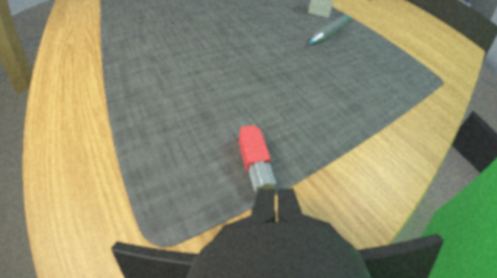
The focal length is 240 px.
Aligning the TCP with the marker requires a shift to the right.
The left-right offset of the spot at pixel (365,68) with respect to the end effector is 106 mm right.
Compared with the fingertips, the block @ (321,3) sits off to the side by 76 mm right.
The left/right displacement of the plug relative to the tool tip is 11 mm left.
